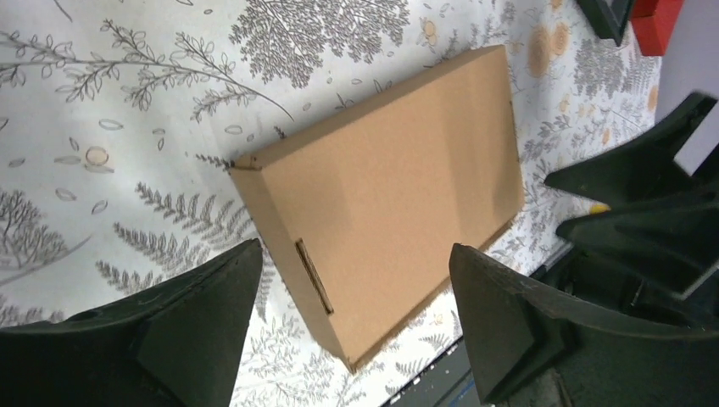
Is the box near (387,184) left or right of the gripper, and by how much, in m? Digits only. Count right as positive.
0.017
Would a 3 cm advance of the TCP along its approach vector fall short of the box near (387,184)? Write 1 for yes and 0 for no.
1
